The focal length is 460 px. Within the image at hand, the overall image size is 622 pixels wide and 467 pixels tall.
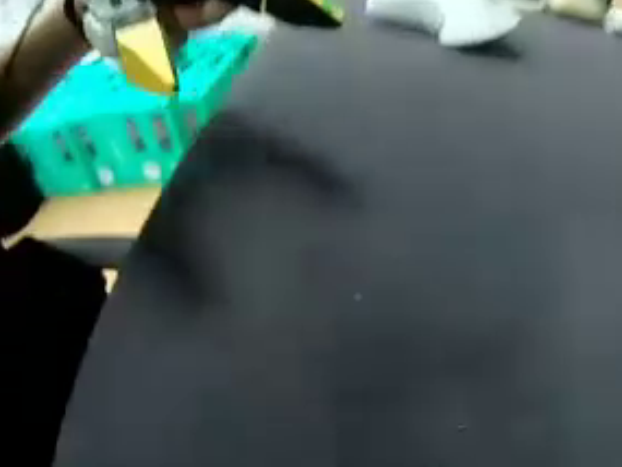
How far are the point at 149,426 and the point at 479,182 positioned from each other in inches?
8.01

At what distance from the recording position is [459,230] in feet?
0.72

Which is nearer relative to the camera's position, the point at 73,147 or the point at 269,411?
the point at 269,411

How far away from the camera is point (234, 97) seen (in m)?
0.34

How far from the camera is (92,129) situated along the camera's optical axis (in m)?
1.38

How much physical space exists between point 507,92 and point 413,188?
13.2cm

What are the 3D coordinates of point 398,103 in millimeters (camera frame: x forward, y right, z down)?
(301, 54, -89)

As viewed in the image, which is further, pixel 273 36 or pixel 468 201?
pixel 273 36

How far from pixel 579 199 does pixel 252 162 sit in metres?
0.19

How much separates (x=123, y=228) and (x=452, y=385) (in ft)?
4.71

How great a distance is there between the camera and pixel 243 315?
20.2 centimetres

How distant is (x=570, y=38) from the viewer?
0.38 metres

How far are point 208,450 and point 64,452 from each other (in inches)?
2.94

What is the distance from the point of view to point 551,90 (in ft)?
1.01

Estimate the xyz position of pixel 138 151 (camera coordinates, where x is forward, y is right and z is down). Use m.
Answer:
(1.406, -0.558, -0.279)

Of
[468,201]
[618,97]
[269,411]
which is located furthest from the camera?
[618,97]

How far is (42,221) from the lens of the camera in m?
1.57

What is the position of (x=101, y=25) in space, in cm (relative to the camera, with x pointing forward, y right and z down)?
(20.5, -11.2, -11.0)

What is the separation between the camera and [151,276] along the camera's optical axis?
0.747 ft

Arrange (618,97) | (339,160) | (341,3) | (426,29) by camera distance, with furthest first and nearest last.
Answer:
(341,3) > (426,29) > (618,97) > (339,160)

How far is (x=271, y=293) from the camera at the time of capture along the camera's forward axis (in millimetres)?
208

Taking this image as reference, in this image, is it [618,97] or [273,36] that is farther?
[273,36]

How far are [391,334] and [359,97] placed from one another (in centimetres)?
18.7
